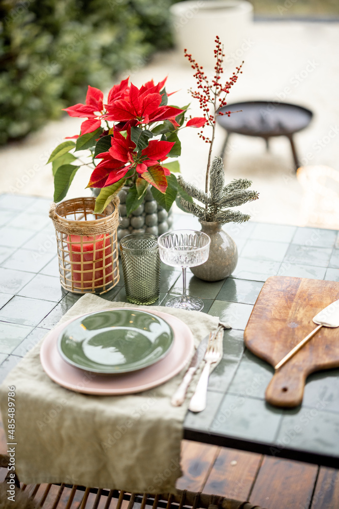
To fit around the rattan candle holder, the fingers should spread 0.12 meters.
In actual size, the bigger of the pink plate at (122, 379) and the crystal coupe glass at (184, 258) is the pink plate.
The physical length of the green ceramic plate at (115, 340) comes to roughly 0.20 meters.
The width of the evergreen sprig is 0.16 meters.
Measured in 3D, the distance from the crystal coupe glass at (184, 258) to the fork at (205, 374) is 0.24 meters.
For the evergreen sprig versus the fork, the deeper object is the evergreen sprig.
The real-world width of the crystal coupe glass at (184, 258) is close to 0.09 meters.
